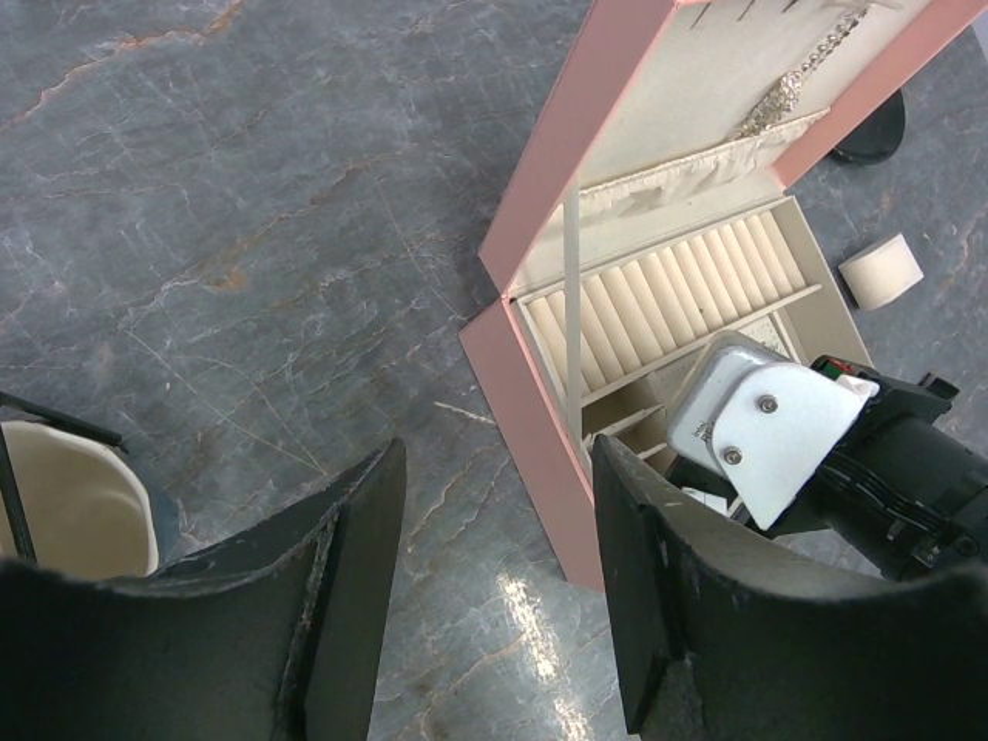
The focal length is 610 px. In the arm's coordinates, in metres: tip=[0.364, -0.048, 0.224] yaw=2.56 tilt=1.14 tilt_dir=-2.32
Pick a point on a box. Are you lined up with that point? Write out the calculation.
Box: pixel (650, 232)
Where the gripper would land, going straight down: (374, 488)
Offset right in the image ~ 0.142 m
Offset up in the image ~ 0.146 m
Image right, in the arm's axes = (cos(yaw), sin(yaw)) = (cos(2.56), sin(2.56)) = (-0.836, 0.549)
Image up, in the arm's axes = (-sin(yaw), cos(yaw)) = (-0.549, -0.836)
Move = offset right * image right + offset up * image up = 0.142 * (-0.836, 0.549) + 0.146 * (-0.549, -0.836) = (-0.199, -0.044) m
Goal = tip + move = (0.364, -0.048) + (-0.199, -0.044) = (0.165, -0.092) m
Length of the move = sqrt((-0.199)**2 + (-0.044)**2) = 0.204 m
Lined up (within 0.02 m)? 0.204 >= 0.02, so no
